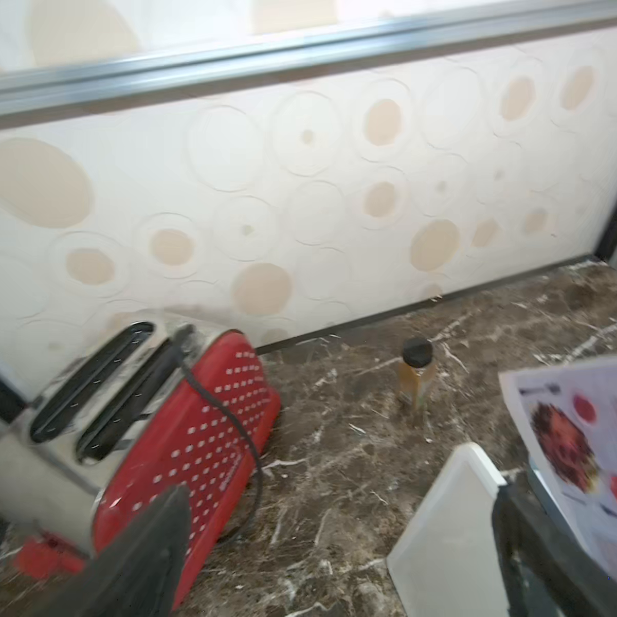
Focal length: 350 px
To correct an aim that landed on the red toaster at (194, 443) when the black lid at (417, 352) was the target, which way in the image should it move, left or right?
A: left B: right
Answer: B
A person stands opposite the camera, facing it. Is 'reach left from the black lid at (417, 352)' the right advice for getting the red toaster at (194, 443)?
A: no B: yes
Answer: A
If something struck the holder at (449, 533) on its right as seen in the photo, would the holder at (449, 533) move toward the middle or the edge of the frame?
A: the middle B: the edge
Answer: A
